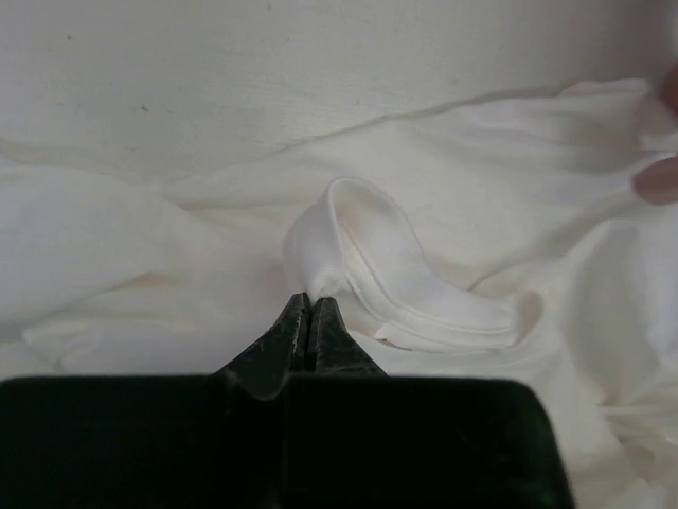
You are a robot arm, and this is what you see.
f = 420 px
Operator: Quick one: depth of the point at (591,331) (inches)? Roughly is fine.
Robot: 11in.
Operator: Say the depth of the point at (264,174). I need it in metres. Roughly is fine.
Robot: 0.24m.
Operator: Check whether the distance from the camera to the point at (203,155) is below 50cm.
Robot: Yes.
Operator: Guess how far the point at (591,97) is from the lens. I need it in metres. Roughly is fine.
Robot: 0.27m.
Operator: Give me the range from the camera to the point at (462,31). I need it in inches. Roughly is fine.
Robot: 10in.
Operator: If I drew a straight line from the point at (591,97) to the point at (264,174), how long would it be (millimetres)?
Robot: 217mm.
